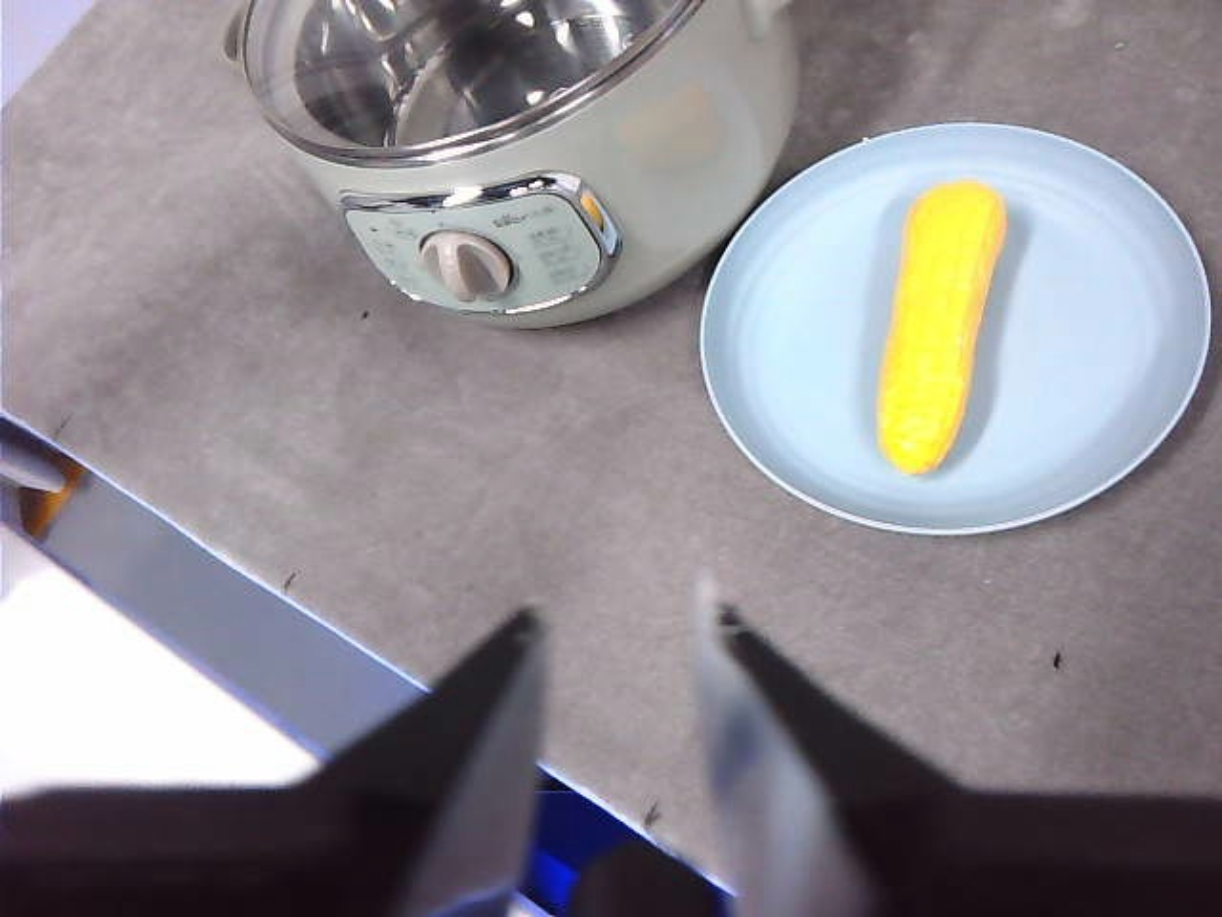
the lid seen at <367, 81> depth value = 432 millimetres
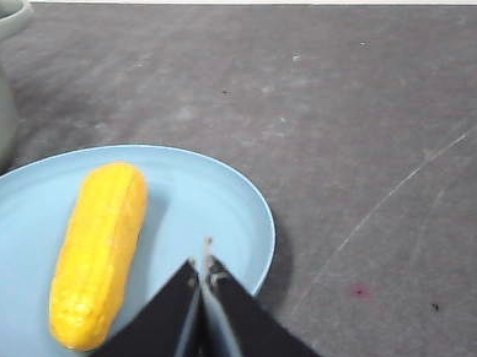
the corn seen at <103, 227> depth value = 293 millimetres
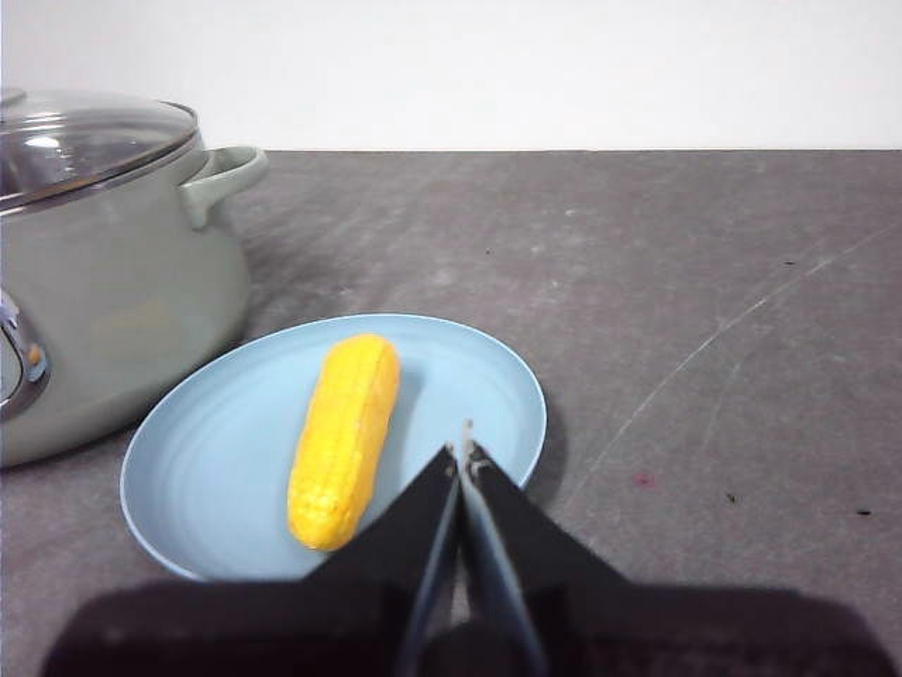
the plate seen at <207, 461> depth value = 317 millimetres
